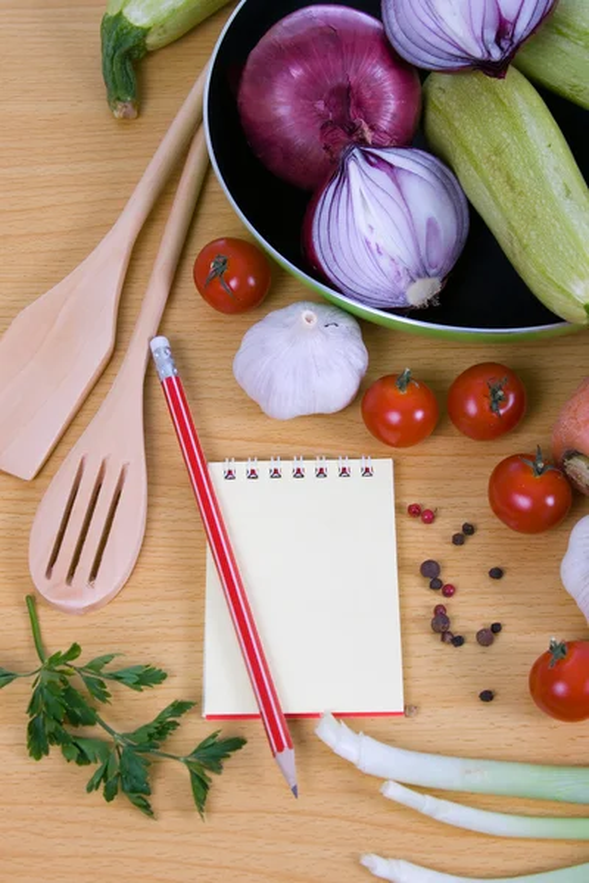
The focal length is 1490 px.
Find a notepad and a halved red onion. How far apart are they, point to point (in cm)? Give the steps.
Notepad: pixel (309, 586), depth: about 59.0 cm
Halved red onion: pixel (388, 227), depth: about 56.6 cm
Gap in the image plane: about 14.2 cm
Depth gap = 59.0 - 56.6 = 2.4 cm
Total distance = sqrt(gap in the image plane^2 + depth gap^2) = sqrt(14.2^2 + 2.4^2) = 14.4 cm
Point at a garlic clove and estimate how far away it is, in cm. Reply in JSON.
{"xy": [302, 361], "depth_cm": 58.7}
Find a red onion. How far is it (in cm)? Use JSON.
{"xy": [324, 93], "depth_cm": 57.5}
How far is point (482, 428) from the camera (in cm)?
59.5
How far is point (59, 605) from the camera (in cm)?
58.4
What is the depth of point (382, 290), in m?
0.58
